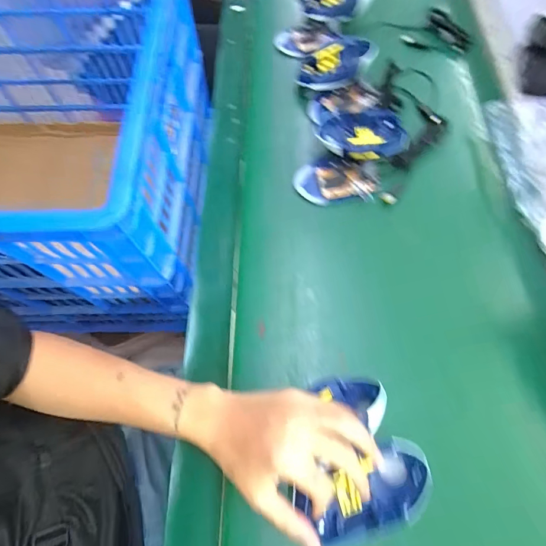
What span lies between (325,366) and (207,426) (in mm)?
138

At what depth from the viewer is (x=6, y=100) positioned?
0.674m

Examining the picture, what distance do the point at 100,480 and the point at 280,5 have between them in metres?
0.769

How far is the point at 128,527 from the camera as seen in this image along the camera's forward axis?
0.346m

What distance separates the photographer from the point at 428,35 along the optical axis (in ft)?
1.872

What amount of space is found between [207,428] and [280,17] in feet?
2.142

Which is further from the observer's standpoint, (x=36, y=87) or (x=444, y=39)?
(x=36, y=87)

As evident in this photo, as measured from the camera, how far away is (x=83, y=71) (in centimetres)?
63.4

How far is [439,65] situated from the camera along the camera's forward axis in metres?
0.551

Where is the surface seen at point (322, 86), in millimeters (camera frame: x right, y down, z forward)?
(74, -277, 498)

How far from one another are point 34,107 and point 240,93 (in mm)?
480

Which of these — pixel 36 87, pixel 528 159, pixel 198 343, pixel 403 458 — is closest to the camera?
pixel 403 458

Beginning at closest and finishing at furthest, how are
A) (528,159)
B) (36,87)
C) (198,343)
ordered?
(198,343) → (528,159) → (36,87)

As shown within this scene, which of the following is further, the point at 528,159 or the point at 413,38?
the point at 413,38

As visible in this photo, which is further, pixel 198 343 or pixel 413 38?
pixel 413 38

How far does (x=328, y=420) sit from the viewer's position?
279 mm

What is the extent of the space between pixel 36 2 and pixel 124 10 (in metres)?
0.132

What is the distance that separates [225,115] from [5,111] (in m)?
0.537

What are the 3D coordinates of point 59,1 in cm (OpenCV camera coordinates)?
(-33.6, -42.7, 52.7)

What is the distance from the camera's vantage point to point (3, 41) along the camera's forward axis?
0.576 m

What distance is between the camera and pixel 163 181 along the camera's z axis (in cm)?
42.8

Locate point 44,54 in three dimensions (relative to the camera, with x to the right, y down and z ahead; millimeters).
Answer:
(-410, -392, 603)

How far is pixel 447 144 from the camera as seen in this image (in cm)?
47.1
